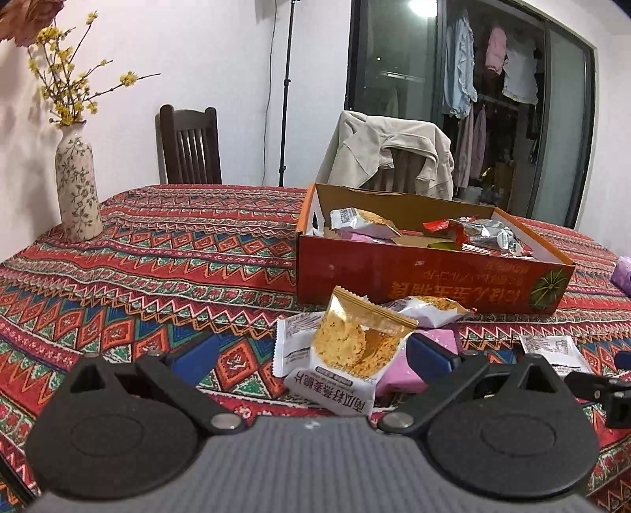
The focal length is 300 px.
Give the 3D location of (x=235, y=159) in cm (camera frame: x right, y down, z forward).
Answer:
(-38.0, -50.6, 134.9)

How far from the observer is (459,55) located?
1.877 m

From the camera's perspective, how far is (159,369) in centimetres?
7.9

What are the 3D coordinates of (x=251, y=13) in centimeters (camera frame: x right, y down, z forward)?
(-34.8, -140.2, 118.7)

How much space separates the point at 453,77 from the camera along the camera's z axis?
1996mm

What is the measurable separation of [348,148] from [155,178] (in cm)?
74.2

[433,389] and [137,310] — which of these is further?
[137,310]

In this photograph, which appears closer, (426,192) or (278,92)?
(426,192)

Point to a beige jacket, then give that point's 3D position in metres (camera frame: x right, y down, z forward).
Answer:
(387, 150), at (0.305, -0.465, 1.137)

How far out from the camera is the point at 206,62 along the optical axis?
0.902 metres

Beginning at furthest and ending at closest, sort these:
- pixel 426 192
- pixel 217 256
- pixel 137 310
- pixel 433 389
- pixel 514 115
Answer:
1. pixel 514 115
2. pixel 426 192
3. pixel 217 256
4. pixel 137 310
5. pixel 433 389

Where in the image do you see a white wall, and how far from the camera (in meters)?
[197,59], 0.837 meters

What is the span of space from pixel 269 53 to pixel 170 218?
157.6cm

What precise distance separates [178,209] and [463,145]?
3148mm

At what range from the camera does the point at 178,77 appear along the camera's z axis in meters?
0.755

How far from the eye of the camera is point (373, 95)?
1778 mm

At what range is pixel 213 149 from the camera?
107.2 centimetres

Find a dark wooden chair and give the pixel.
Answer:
[189, 146]

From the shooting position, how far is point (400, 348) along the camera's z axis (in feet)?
0.578

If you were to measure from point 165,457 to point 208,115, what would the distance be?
1204 millimetres
